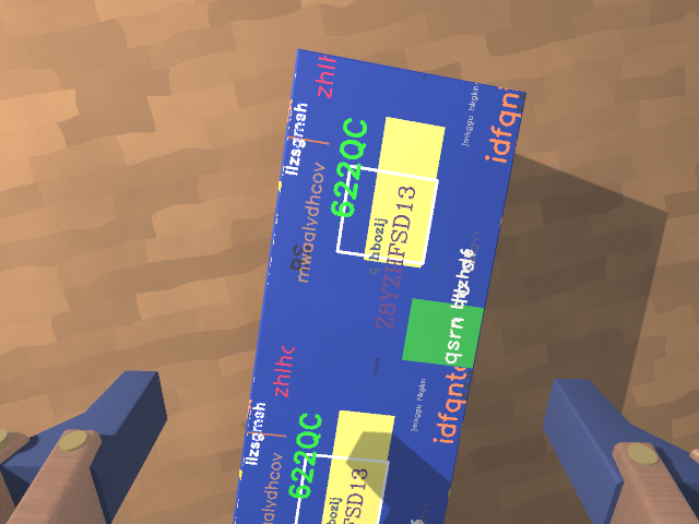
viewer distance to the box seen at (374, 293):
156 millimeters
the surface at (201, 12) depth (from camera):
208 millimeters
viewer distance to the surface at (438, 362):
161 millimeters
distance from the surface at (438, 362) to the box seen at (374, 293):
35 millimeters
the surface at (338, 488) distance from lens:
163 millimeters
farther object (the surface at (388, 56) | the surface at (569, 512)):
the surface at (569, 512)
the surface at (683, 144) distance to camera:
241 millimeters
